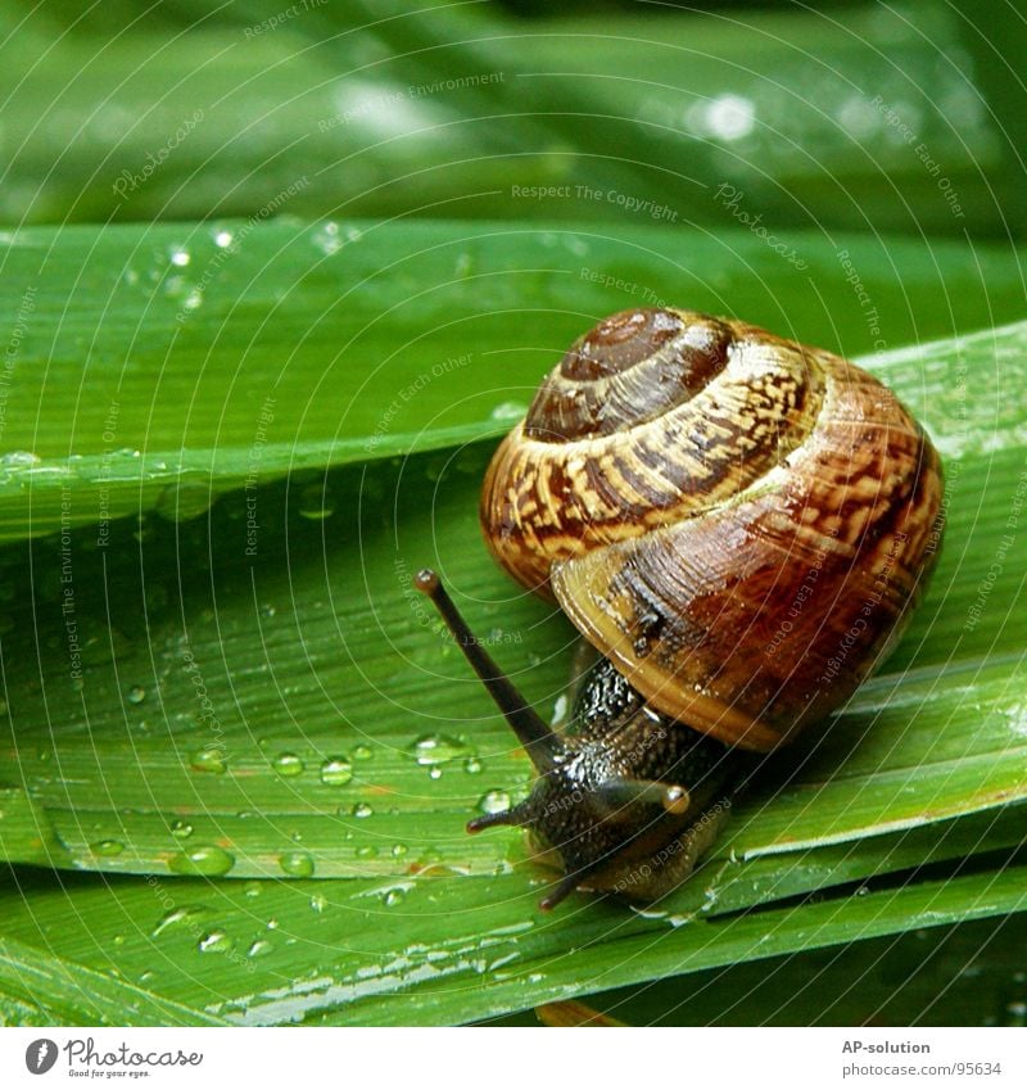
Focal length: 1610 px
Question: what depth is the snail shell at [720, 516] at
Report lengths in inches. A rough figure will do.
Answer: roughly 3 inches

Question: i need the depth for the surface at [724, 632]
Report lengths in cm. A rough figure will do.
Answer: roughly 7 centimetres

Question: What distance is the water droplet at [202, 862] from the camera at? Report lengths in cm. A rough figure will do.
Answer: roughly 7 centimetres

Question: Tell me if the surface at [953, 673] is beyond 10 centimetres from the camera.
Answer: no

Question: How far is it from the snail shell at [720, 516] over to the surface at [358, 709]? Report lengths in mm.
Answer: roughly 19 millimetres

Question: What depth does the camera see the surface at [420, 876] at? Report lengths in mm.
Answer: roughly 69 millimetres

